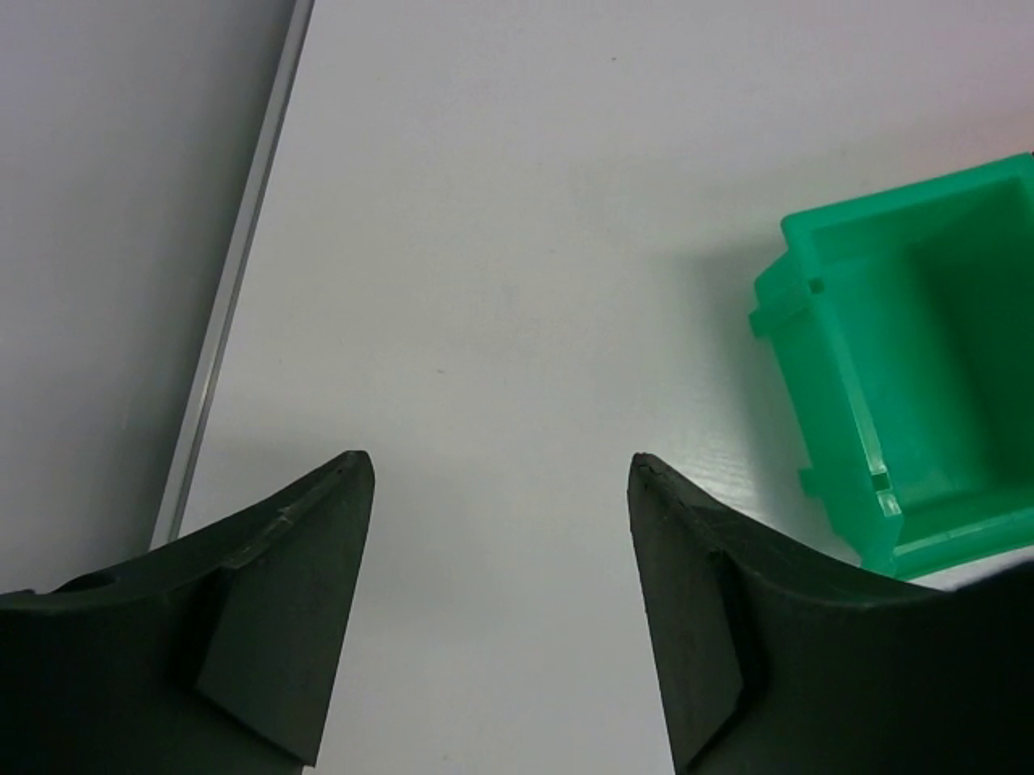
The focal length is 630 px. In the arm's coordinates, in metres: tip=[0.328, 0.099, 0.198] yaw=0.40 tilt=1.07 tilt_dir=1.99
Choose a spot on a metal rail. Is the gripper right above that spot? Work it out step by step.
Metal rail: pixel (236, 272)
Going straight down, the gripper lands at: (525, 494)
Error right in the image: about -0.178 m
Error up in the image: about 0.136 m
Image right, in the arm's axes = (cos(yaw), sin(yaw)) = (cos(0.40), sin(0.40)) = (0.921, 0.389)
Image up, in the arm's axes = (-sin(yaw), cos(yaw)) = (-0.389, 0.921)
Move = error right * image right + error up * image up = -0.178 * (0.921, 0.389) + 0.136 * (-0.389, 0.921) = (-0.217, 0.056) m
Goal = tip + move = (0.328, 0.099) + (-0.217, 0.056) = (0.111, 0.155) m
Length of the move = sqrt((-0.217)^2 + 0.056^2) = 0.224 m
Lined up (within 0.02 m)? 0.224 >= 0.02, so no
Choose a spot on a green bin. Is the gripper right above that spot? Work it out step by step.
Green bin: pixel (840, 404)
Going straight down, the gripper lands at: (525, 494)
Error right in the image: about 0.143 m
Error up in the image: about 0.036 m
Image right, in the arm's axes = (cos(yaw), sin(yaw)) = (cos(0.40), sin(0.40)) = (0.921, 0.389)
Image up, in the arm's axes = (-sin(yaw), cos(yaw)) = (-0.389, 0.921)
Move = error right * image right + error up * image up = 0.143 * (0.921, 0.389) + 0.036 * (-0.389, 0.921) = (0.118, 0.089) m
Goal = tip + move = (0.328, 0.099) + (0.118, 0.089) = (0.446, 0.188) m
Length of the move = sqrt(0.118^2 + 0.089^2) = 0.148 m
Lined up (within 0.02 m)? 0.148 >= 0.02, so no
